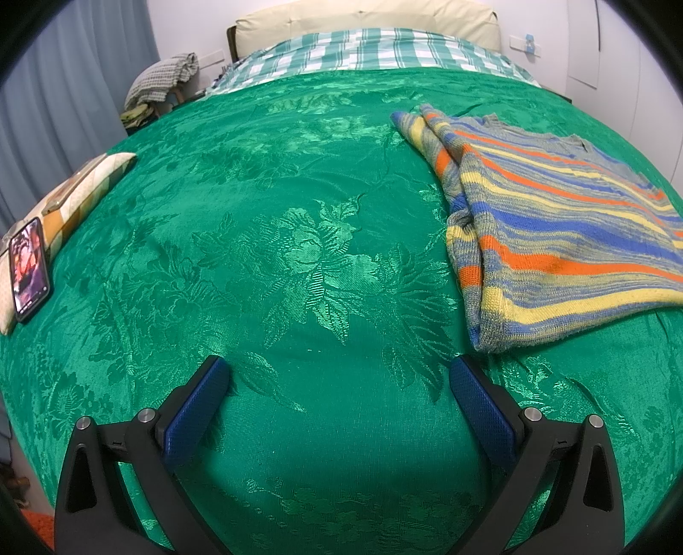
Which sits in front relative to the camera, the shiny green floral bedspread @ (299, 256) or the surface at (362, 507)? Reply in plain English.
Between the shiny green floral bedspread @ (299, 256) and the surface at (362, 507), the lens is nearest to the surface at (362, 507).
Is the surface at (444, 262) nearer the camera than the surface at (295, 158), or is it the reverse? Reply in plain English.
Depth-wise, of the surface at (444, 262) and the surface at (295, 158), the nearer is the surface at (444, 262).
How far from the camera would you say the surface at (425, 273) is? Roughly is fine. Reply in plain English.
The distance from the camera to the surface at (425, 273) is 142 mm.
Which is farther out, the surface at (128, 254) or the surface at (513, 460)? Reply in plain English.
Of the surface at (128, 254) and the surface at (513, 460), the one sitting further away is the surface at (128, 254).
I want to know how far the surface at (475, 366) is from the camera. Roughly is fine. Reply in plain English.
From the look of it, the surface at (475, 366) is 97 mm from the camera.
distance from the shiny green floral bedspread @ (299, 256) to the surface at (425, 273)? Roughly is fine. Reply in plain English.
The real-world distance between the shiny green floral bedspread @ (299, 256) and the surface at (425, 273) is approximately 75 mm.
